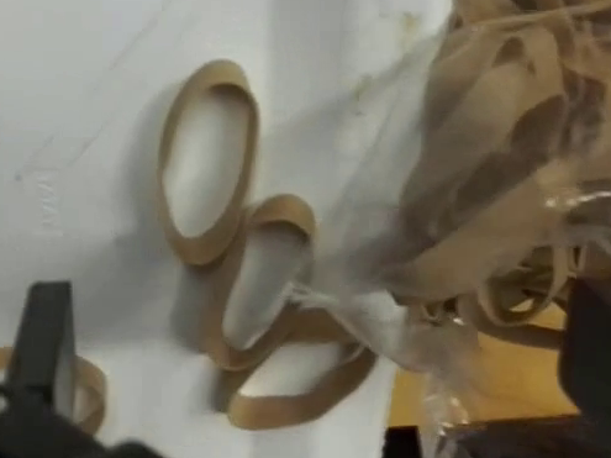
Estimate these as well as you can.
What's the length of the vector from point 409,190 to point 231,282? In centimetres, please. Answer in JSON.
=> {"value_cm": 5.6}
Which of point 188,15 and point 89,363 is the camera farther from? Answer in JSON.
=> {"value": "point 89,363"}
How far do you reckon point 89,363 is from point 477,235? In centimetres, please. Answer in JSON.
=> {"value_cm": 11.8}
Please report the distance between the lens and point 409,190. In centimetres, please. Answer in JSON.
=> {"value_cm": 24.4}
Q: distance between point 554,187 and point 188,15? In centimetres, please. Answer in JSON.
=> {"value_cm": 9.8}
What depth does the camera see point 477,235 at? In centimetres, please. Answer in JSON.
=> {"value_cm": 23.8}
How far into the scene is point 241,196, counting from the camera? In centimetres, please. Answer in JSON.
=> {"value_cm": 24.5}
